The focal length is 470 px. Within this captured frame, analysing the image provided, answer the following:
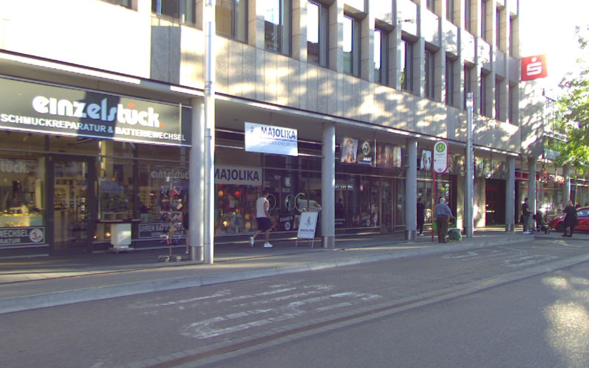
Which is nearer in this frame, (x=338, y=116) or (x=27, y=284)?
(x=27, y=284)

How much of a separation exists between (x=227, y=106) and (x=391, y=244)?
6791 mm

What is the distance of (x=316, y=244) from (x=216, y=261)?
5.30 m

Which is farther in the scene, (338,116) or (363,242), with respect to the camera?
(363,242)

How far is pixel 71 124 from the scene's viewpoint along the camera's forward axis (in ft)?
29.3

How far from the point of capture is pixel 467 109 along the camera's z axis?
21388 millimetres

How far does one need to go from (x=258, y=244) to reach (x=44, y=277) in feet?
24.8

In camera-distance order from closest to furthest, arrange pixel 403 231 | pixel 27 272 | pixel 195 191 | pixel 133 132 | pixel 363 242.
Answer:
pixel 27 272 < pixel 133 132 < pixel 195 191 < pixel 363 242 < pixel 403 231

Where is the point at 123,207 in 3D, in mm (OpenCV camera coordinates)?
(-4964, 649, 13186)

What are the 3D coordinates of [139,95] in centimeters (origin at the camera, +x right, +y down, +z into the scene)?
(-343, -188, 1011)

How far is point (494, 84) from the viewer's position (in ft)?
77.6

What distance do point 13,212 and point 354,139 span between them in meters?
10.5

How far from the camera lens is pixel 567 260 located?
45.7ft

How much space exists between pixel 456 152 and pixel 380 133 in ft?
16.1

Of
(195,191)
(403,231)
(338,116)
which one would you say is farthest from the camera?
(403,231)

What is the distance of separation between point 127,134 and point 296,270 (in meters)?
4.68

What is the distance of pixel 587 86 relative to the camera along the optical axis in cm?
2521

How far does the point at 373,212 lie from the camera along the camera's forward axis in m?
22.3

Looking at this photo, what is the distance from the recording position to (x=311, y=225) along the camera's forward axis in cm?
1503

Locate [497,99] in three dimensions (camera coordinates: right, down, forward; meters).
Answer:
(9.57, -3.84, 23.76)

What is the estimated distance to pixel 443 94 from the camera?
2038 cm

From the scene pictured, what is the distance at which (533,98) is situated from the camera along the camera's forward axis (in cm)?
2720

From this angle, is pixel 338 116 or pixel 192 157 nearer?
pixel 192 157
